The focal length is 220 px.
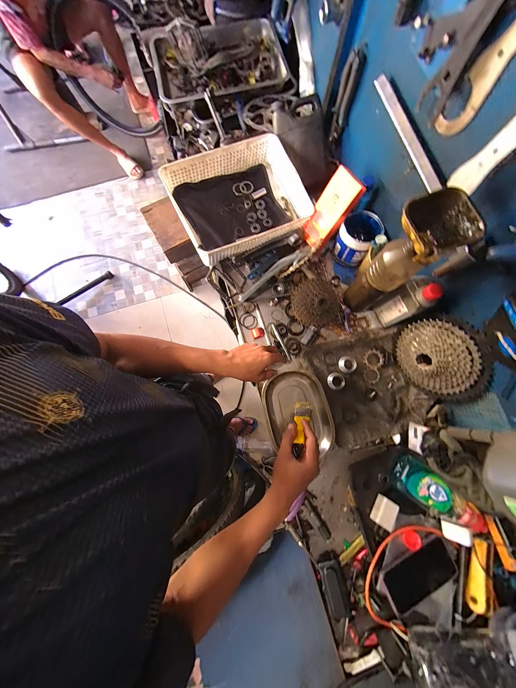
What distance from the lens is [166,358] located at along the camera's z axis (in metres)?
0.42

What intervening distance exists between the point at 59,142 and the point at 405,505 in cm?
285.4

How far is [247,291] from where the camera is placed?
58.8 centimetres

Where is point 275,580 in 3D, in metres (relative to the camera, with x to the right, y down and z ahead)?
(0.056, 0.757, 0.708)

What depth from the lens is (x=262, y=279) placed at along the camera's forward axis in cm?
57.8

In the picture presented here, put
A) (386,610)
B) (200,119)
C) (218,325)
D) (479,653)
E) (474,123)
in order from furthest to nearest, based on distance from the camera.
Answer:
(218,325) → (200,119) → (386,610) → (479,653) → (474,123)

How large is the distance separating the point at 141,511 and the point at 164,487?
0.150 feet

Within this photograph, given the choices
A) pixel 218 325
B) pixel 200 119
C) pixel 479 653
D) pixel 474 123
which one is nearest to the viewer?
pixel 474 123

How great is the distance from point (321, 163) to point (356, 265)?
31.6cm

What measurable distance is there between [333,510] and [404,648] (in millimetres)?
254

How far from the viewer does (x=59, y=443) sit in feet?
0.57

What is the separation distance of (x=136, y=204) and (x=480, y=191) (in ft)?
6.67

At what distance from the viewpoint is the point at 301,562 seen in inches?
28.87

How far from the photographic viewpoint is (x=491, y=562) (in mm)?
441

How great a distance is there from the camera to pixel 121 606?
0.17m

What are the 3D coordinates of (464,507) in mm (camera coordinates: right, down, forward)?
(395, 312, 422)

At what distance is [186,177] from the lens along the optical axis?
587 mm

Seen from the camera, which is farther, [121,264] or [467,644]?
[121,264]

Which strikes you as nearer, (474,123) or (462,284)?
(474,123)

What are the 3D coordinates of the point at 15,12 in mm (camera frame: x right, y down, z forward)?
(-1150, -1569, 1047)

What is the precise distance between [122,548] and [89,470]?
6.9 cm

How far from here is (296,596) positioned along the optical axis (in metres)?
0.65

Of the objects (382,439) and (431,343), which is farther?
(382,439)
